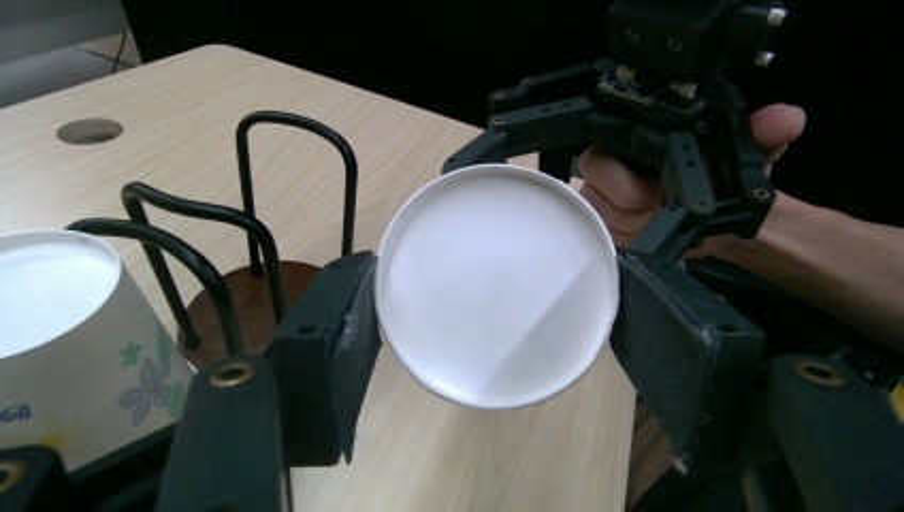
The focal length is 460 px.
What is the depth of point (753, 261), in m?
0.30
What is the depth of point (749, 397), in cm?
6.8
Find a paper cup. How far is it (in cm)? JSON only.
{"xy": [497, 284], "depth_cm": 9.3}
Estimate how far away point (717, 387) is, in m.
0.07
